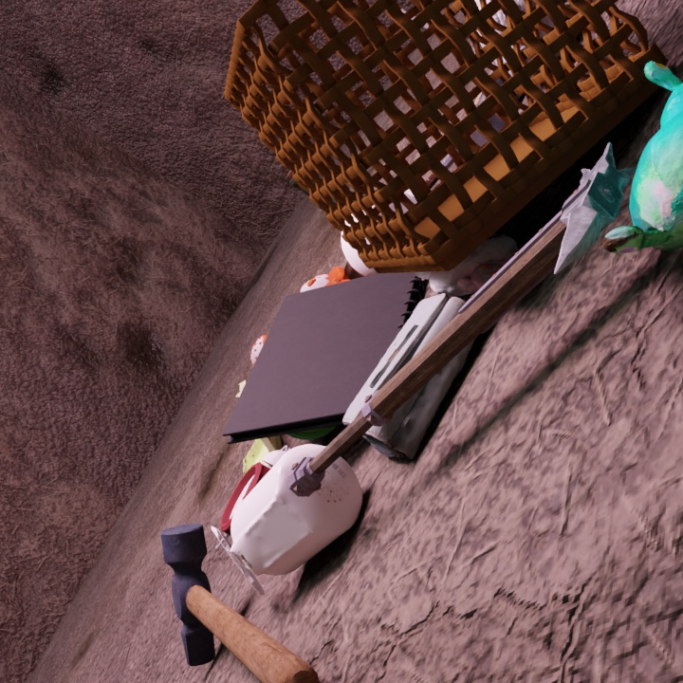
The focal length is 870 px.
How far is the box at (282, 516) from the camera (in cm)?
71.4
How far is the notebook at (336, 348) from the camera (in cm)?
85.5
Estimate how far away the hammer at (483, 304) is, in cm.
55.3
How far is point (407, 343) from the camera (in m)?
0.655
